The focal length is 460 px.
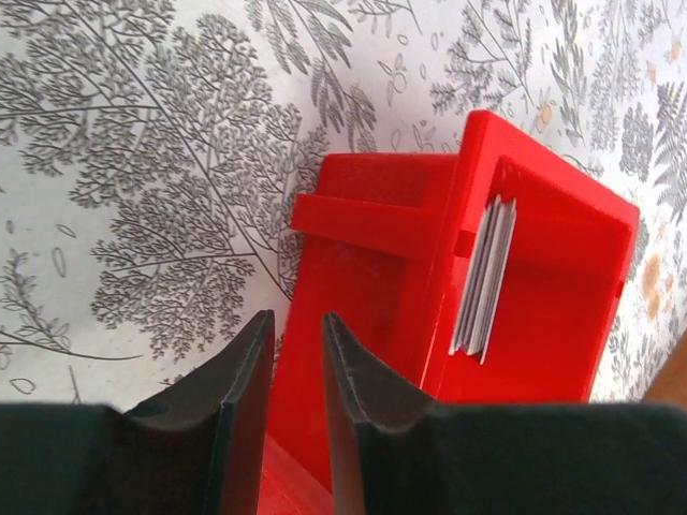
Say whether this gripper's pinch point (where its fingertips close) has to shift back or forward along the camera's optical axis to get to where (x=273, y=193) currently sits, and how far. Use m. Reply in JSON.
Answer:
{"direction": "forward", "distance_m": 0.025}

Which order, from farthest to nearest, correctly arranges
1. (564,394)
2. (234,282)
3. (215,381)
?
1. (564,394)
2. (234,282)
3. (215,381)

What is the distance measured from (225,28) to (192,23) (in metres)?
0.012

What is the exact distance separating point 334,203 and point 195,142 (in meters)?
0.051

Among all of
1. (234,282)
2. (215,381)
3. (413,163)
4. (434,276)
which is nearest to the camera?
(215,381)

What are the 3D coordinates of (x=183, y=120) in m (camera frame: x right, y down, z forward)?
(-0.052, -0.045, 0.147)

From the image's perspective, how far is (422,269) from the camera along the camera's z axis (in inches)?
5.25

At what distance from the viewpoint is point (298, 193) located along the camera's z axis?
0.176m

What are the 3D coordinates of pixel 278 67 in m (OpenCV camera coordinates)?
(-0.024, -0.069, 0.166)

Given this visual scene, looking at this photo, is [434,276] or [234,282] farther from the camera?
[234,282]

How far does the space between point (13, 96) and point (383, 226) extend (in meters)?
0.110

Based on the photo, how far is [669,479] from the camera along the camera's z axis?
0.032 metres

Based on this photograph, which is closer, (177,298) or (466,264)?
(466,264)

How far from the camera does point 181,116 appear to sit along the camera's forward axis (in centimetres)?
14.7

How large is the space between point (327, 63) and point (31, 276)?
128mm

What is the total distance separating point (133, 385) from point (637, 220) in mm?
206

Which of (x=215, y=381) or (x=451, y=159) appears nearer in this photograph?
(x=215, y=381)

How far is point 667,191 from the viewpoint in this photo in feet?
1.432

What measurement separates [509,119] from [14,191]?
0.779 ft

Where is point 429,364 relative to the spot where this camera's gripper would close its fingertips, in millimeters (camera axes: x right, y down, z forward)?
(38, 9, -21)

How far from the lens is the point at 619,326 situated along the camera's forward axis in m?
0.424

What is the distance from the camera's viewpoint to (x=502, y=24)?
0.244 m

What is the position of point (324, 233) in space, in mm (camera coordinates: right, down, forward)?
(-7, -9, 165)

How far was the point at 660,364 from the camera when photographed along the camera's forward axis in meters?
0.522

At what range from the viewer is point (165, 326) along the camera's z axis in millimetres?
156

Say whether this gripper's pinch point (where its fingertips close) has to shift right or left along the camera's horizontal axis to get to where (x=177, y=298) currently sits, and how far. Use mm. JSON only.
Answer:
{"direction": "left", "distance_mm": 43}

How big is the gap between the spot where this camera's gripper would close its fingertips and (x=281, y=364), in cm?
4.6
